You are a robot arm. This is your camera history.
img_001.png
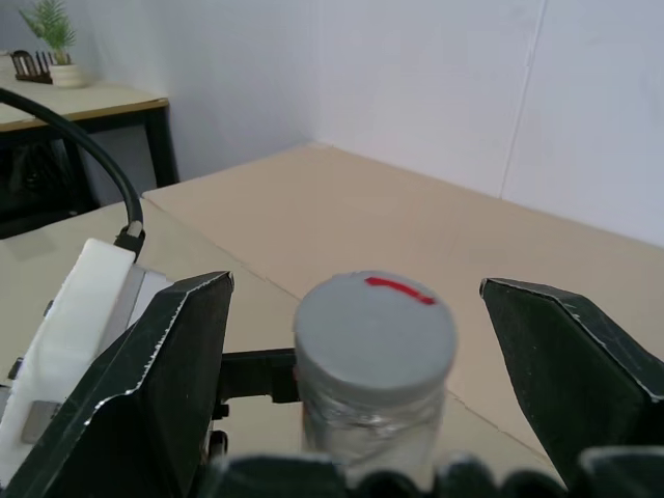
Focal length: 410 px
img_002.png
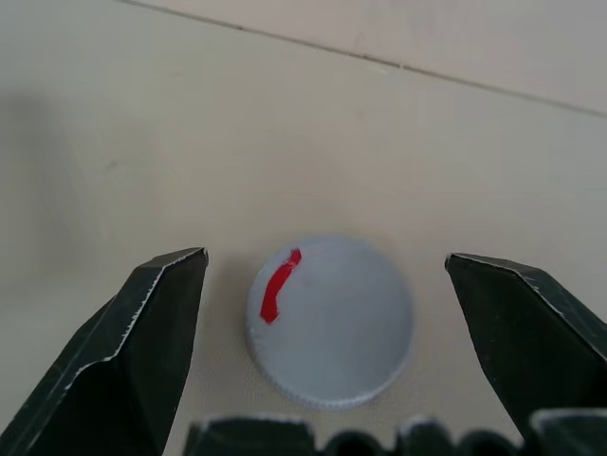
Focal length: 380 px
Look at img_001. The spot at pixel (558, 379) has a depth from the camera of seventy-three millimetres.
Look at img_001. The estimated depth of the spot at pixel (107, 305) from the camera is one hundred nine millimetres.
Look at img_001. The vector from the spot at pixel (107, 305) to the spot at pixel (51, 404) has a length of twenty-six millimetres.
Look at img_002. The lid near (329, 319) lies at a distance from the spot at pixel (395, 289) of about twenty-two millimetres.
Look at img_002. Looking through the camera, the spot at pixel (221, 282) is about one hundred nine millimetres away.
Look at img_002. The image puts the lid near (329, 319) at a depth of ninety-nine millimetres.
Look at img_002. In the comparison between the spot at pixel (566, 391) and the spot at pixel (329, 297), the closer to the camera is the spot at pixel (566, 391).
